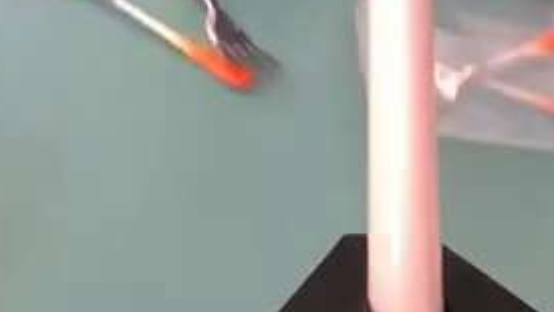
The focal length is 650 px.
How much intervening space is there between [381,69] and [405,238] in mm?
22

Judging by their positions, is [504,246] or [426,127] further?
[504,246]

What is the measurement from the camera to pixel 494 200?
364mm

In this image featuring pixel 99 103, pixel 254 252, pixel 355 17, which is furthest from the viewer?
pixel 355 17

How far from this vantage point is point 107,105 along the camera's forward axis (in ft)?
1.123

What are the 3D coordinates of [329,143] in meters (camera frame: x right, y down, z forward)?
(0.030, -0.007, 0.362)

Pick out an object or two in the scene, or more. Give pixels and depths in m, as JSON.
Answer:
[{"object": "white-handled fork", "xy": [399, 85], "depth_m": 0.083}, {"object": "white handle", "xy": [399, 310], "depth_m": 0.076}]

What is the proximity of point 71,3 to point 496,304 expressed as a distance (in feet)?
1.154

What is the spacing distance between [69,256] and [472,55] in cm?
23.8

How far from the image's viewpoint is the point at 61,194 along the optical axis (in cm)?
30.4

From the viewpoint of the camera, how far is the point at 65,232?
0.961ft

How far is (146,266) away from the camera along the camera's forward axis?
0.291 meters

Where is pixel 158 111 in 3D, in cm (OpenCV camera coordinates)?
(-6.1, -2.3, 34.7)

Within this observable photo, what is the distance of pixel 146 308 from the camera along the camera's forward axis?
0.279 meters

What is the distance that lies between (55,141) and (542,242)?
0.261 metres

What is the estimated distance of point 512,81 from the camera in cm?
37.2

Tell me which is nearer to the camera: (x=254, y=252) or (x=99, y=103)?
(x=254, y=252)

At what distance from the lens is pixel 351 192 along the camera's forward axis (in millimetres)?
344
